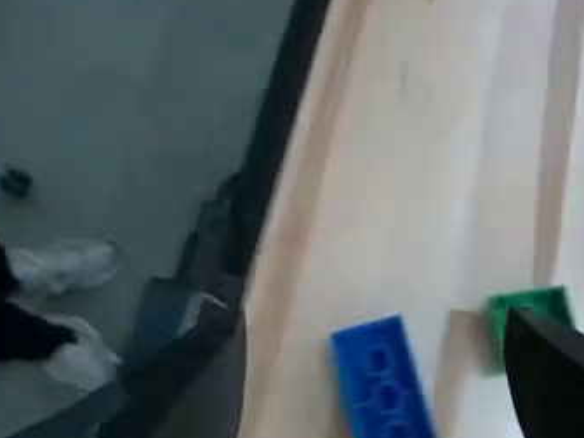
Tell me which of point (153, 419) and point (423, 378) sits nearer to the lens.
A. point (423, 378) B. point (153, 419)
Answer:
B
Depth to point (537, 195), please.
A. 27 centimetres B. 59 centimetres
Answer:
A
What distance is point (259, 398) from the camera at?
A. 13 centimetres B. 26 centimetres
Answer:
B
Camera distance of point (383, 92)?
A. 16 centimetres B. 31 centimetres C. 59 centimetres D. 8 centimetres
Answer:
B
Camera distance of point (428, 244)?
A. 73 centimetres B. 17 centimetres C. 44 centimetres D. 27 centimetres
Answer:
D
